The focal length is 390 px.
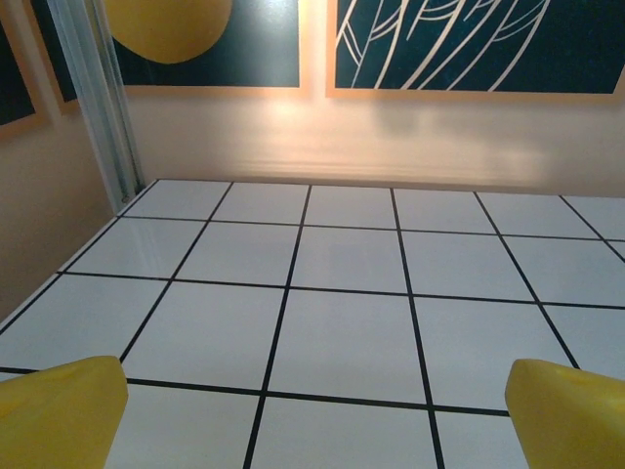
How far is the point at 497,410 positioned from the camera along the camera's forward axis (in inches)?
8.80

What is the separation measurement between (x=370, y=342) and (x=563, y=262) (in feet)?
0.688

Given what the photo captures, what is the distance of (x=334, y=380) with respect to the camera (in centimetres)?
24.2

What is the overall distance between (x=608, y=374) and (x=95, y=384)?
29.3cm

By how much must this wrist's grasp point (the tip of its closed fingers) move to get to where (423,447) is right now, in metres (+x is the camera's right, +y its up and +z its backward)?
(0.059, -0.079, -0.112)

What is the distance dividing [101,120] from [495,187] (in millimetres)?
491

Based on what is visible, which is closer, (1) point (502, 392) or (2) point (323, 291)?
(1) point (502, 392)

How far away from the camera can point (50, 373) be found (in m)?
0.080

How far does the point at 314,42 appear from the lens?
0.424 m

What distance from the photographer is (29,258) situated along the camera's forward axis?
0.355 m

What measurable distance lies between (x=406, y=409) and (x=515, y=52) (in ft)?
1.275

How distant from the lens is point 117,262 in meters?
0.350

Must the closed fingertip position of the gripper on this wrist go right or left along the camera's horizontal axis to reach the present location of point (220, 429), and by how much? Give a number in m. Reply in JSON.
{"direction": "left", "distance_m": 0.052}

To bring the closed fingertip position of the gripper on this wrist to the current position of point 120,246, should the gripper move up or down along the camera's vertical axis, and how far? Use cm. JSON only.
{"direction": "up", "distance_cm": 2.4}

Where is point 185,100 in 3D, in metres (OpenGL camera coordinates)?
(-0.153, 0.167, -0.469)

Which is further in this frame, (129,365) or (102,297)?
(102,297)

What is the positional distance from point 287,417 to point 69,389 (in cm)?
16.7

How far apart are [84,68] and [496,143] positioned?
0.482 metres

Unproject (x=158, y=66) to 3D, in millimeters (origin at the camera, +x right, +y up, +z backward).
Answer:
(-180, 200, -453)

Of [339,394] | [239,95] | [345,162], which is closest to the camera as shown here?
[339,394]

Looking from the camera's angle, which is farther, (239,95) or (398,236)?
(239,95)

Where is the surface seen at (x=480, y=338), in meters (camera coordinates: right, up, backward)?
(0.120, -0.072, -0.271)

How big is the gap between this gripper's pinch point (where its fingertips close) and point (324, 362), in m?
0.168

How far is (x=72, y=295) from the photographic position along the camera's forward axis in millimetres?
311

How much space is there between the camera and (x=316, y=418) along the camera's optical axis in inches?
8.68

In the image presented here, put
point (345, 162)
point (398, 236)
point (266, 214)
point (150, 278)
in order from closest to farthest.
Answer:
point (150, 278), point (398, 236), point (266, 214), point (345, 162)

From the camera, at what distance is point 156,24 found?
43.0 cm
